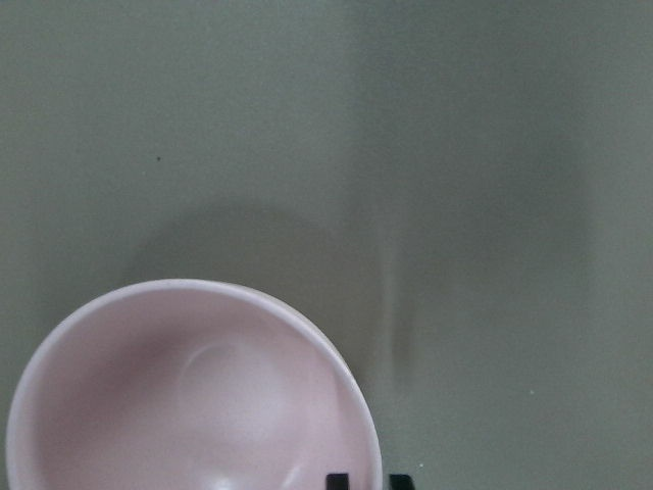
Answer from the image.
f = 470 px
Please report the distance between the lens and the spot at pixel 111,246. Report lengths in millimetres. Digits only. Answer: 206
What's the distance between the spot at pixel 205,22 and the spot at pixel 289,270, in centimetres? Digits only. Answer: 10.8
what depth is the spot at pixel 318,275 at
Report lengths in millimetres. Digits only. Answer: 199
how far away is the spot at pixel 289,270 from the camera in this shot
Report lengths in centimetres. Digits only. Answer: 20.0
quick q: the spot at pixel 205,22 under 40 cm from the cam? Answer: Yep
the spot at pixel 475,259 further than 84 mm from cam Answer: Yep
